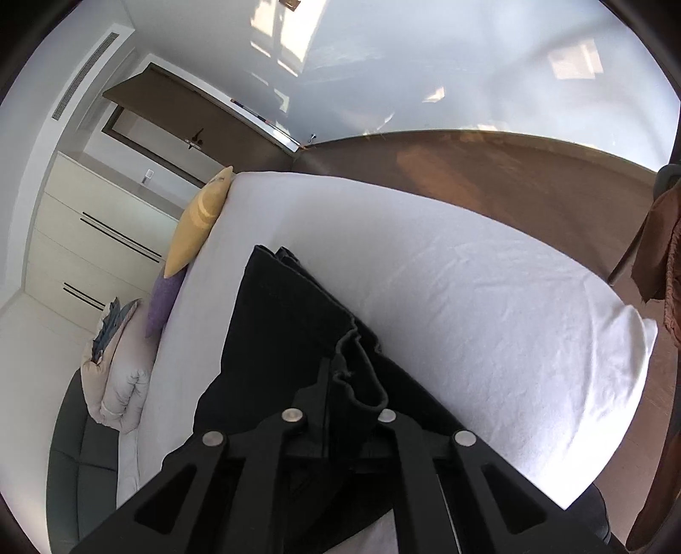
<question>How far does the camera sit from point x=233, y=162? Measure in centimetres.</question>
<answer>242.2 cm.</answer>
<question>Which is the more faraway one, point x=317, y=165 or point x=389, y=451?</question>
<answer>Point x=317, y=165.</answer>
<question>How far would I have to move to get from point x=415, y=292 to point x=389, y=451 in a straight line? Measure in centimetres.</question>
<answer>9.5 cm.</answer>
